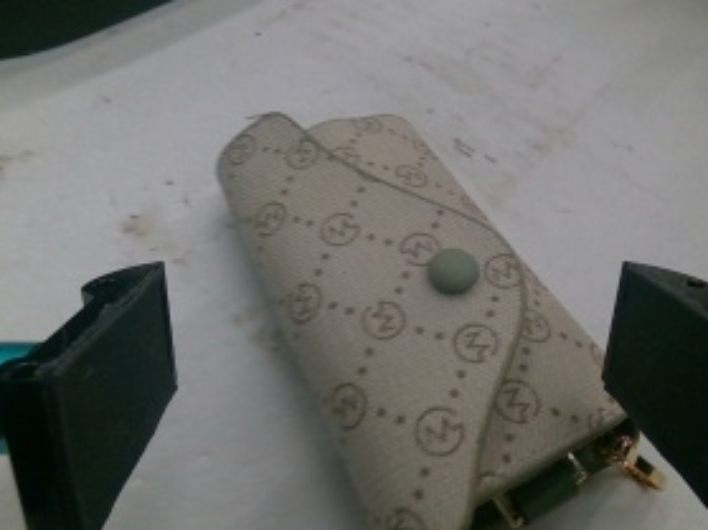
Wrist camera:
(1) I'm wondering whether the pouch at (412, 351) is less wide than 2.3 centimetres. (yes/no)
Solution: No.
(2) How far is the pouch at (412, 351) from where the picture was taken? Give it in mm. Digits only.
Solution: 106
